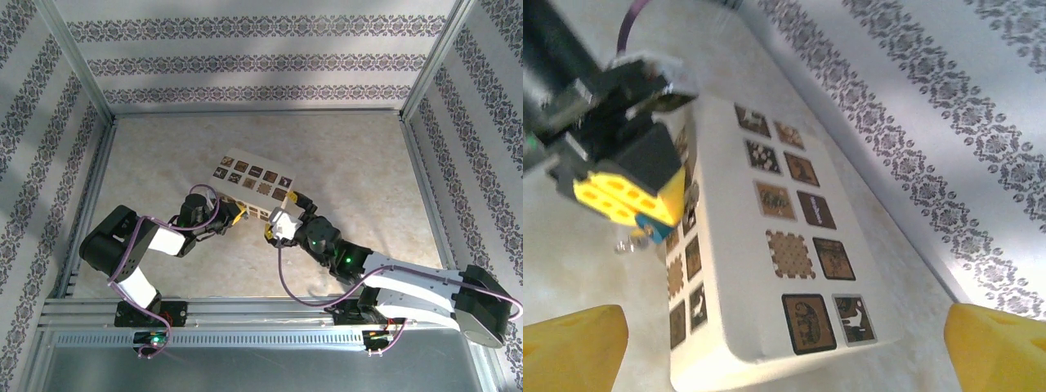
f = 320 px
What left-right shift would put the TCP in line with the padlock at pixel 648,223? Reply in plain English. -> That's 9.2 centimetres to the left.
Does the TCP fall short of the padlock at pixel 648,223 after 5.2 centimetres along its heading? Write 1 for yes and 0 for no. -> 1
